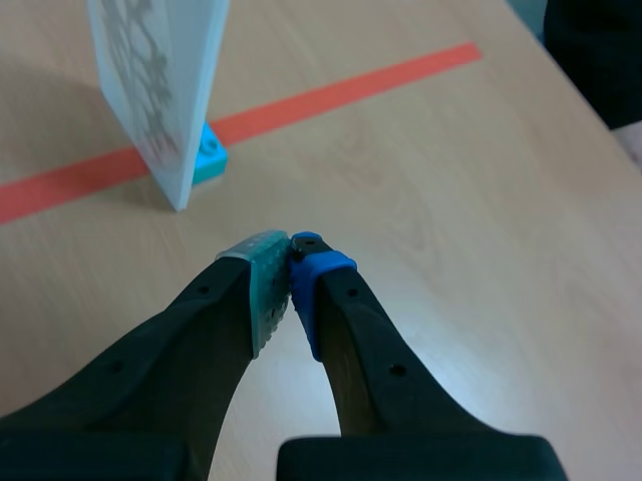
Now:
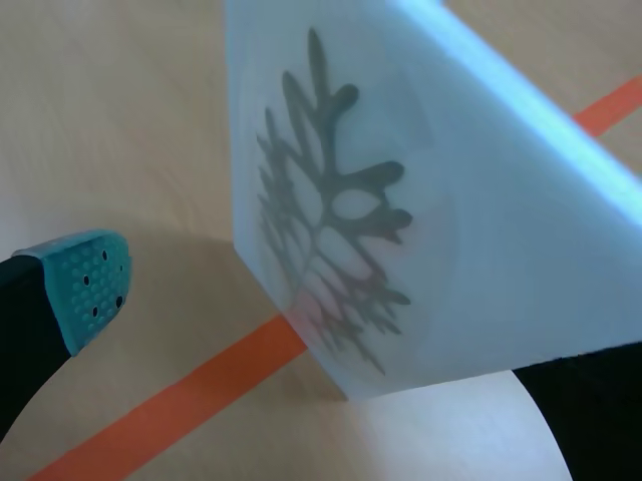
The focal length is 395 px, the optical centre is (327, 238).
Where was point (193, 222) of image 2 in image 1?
[70, 68]
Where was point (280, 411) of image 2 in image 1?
[118, 210]
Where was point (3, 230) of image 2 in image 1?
out of view
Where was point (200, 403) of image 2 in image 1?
[52, 194]
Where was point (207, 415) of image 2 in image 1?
[57, 202]
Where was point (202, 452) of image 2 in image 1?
[48, 226]
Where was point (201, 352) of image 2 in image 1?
[60, 160]
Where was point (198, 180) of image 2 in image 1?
[81, 38]
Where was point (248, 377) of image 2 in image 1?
[97, 183]
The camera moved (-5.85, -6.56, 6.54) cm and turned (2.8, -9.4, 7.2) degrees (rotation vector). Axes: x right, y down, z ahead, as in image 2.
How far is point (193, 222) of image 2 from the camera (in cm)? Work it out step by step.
Match in image 1: (70, 68)
Lens distortion: small
With the camera's turn undone = (70, 68) rotated by (-2.8, 9.4, -7.2) degrees = (142, 130)
Parallax in y = 130 - 222 = -92 px
Pixels from centre = 130 - 238 = -108 px
Depth = (focal length * move down - pixels from centre * move ahead) / parallax = (395 * (-6.56) - (-108) * 6.54) / (-92) = (-2591.2 - (-706.32)) / (-92) = -1884.88 / (-92) = 20.5 cm
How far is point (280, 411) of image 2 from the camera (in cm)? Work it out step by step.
Match in image 1: (118, 210)
Lens distortion: small
With the camera's turn undone = (118, 210) rotated by (-2.8, 9.4, -7.2) degrees = (194, 251)
Parallax in y = 251 - 411 = -160 px
Pixels from centre = 251 - 238 = 13 px
Depth = (focal length * move down - pixels from centre * move ahead) / parallax = (395 * (-6.56) - 13 * 6.54) / (-160) = (-2591.2 - 85.02) / (-160) = -2676.22 / (-160) = 16.7 cm
